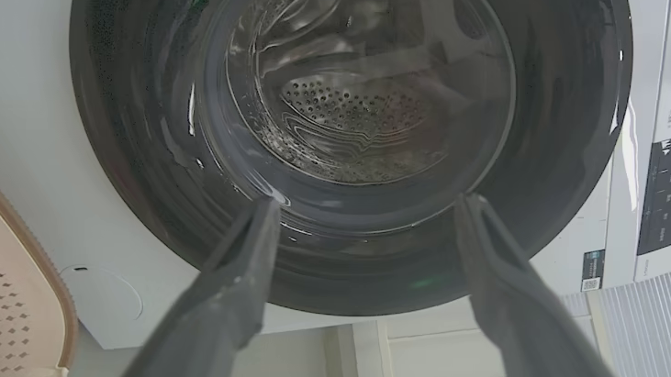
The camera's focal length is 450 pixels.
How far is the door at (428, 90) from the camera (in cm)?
39.7
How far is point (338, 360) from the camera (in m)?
1.914
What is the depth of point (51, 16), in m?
0.401
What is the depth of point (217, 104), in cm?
47.7
